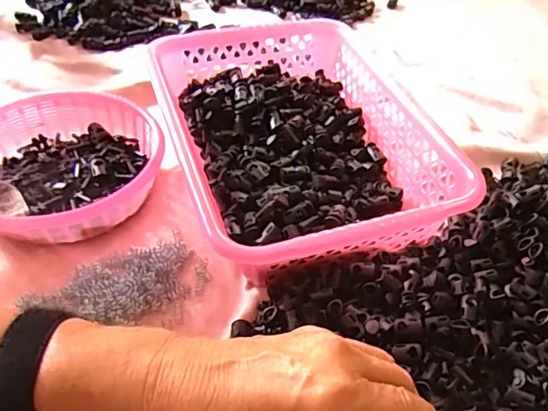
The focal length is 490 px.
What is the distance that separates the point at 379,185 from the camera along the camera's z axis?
1.480 ft

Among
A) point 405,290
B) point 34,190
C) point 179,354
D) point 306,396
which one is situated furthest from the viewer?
point 34,190

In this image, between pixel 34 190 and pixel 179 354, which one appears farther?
pixel 34 190

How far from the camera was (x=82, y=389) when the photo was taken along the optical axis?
0.711 ft

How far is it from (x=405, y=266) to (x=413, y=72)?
1.111ft

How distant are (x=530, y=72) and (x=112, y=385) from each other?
2.045 feet

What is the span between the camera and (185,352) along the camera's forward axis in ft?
0.77

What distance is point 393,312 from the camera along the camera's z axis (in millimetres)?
355

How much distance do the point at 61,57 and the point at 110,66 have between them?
0.189 ft

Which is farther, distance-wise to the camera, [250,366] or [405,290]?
[405,290]

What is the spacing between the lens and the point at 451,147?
0.40m

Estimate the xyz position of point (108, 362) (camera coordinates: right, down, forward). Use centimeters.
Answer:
(-7.3, 7.0, 22.3)

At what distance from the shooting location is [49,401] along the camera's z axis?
0.717 ft

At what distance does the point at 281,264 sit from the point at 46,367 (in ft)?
0.57

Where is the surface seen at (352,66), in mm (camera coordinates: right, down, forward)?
(85, -147, 530)

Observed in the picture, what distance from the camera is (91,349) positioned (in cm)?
23.0

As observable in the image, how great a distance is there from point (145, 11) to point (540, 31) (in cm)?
55.9

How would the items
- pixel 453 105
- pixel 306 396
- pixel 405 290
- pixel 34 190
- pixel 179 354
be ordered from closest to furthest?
1. pixel 306 396
2. pixel 179 354
3. pixel 405 290
4. pixel 34 190
5. pixel 453 105

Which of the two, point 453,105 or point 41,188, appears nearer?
point 41,188

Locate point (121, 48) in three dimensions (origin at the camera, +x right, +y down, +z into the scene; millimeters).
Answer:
(-184, -191, 642)

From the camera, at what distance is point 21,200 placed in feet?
1.43

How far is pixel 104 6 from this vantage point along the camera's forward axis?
66.4 cm

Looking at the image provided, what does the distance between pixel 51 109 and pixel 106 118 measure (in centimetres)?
4.8
